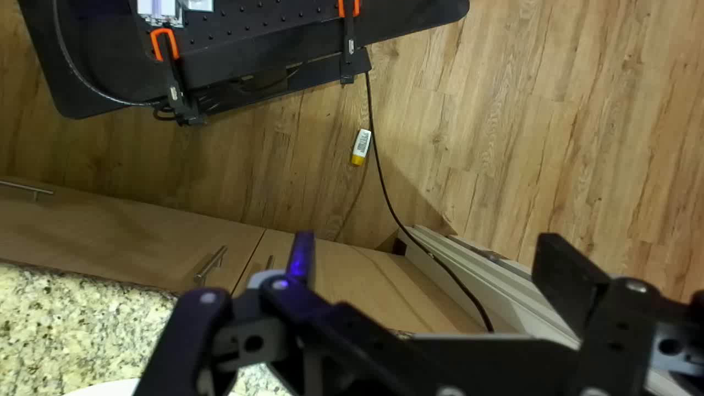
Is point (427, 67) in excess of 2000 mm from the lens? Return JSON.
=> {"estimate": false}
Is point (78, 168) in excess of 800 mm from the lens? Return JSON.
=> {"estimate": true}
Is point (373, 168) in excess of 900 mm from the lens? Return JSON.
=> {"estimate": true}
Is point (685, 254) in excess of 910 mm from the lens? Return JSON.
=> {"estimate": true}
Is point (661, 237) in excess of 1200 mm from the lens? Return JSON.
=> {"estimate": true}
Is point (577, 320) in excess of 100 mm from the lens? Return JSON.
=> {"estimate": true}
